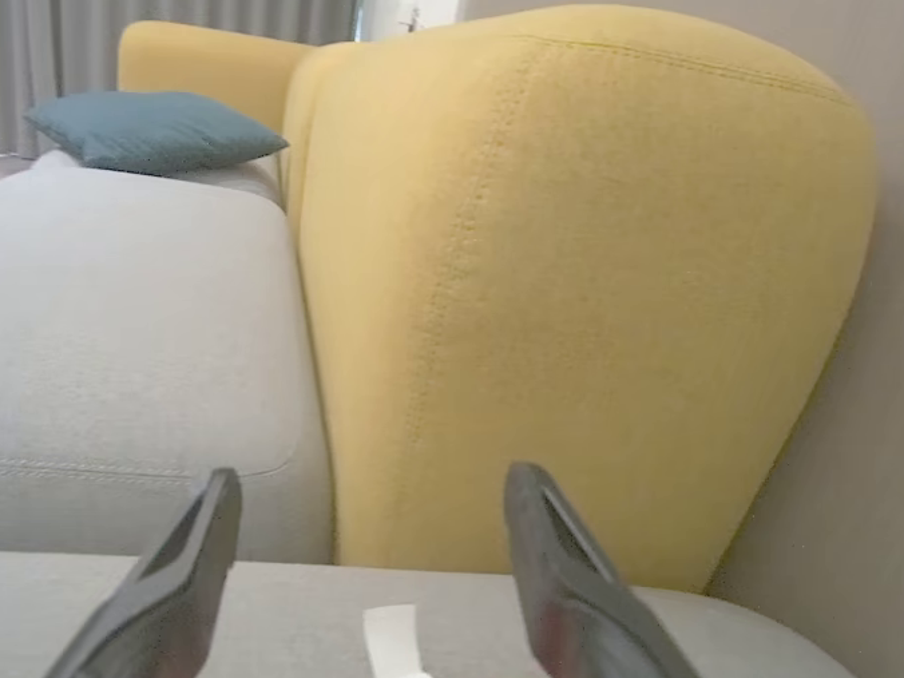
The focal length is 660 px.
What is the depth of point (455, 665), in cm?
31.3
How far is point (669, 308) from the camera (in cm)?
39.7
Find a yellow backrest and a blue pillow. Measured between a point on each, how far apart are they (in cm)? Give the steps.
Yellow backrest: pixel (579, 175), depth ≈ 36.3 cm
Blue pillow: pixel (175, 131), depth ≈ 144.9 cm
Offset across the image ≈ 75.1 cm
Depth offset = 144.9 − 36.3 = 108.6 cm
Distance = √(offset across the image² + depth offset²) = √(75.1² + 108.6²) = 132.0 cm
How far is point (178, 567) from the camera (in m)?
0.090
